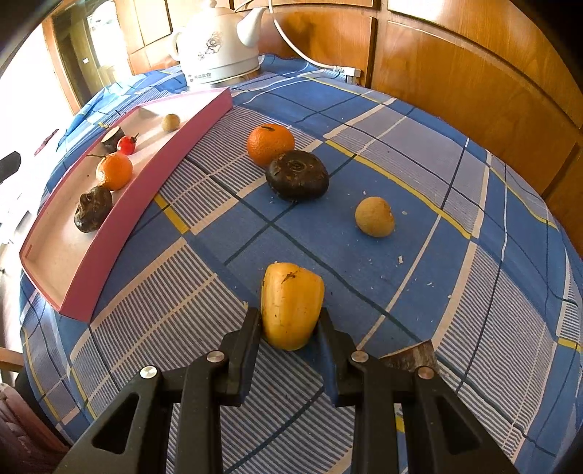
Comparing the longan and the dark round fruit at (297, 175), the physically smaller object is the longan.
direction to move the pink-rimmed tray at (120, 222) to reach the yellow pepper-like fruit at (291, 304), left or right: right
direction to move the tangerine to reach the longan, left or right: right
In this picture, the dark round fruit at (297, 175) is positioned, with respect to the pink-rimmed tray at (120, 222), to the right.
Distance to the camera of the yellow pepper-like fruit at (291, 304), compared with the tangerine: closer.
